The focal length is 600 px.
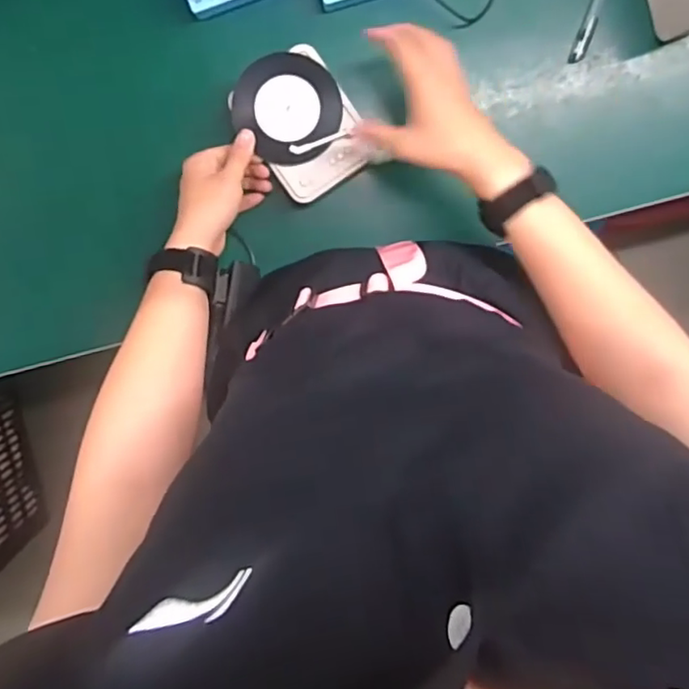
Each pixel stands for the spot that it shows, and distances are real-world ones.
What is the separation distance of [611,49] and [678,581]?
53.1cm

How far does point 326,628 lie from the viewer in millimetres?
220

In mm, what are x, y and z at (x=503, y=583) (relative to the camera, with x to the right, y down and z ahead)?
(54, 78, 215)

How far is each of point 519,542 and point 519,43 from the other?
51.3 centimetres

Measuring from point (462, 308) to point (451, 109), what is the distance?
169mm

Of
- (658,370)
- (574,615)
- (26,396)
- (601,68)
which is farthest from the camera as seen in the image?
(26,396)

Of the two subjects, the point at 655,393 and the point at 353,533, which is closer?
the point at 353,533

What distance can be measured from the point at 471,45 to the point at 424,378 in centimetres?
41.5

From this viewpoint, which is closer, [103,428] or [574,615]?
[574,615]

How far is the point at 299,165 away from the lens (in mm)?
548

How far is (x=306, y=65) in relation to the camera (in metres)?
0.525

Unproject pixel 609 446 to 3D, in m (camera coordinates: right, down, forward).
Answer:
(0.116, 0.042, 0.268)

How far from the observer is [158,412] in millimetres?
432

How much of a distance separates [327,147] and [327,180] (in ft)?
0.103

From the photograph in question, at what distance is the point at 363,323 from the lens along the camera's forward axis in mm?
384

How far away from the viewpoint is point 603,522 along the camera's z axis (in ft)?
0.791

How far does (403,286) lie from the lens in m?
0.429

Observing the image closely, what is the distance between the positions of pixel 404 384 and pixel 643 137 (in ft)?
1.588

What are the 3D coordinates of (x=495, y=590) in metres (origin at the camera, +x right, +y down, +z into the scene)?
(0.051, 0.079, 0.213)

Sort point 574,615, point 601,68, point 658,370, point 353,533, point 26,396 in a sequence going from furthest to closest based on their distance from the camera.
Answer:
point 26,396, point 601,68, point 658,370, point 353,533, point 574,615

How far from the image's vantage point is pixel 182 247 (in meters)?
0.500

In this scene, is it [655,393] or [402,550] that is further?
[655,393]

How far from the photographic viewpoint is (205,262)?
0.504 meters
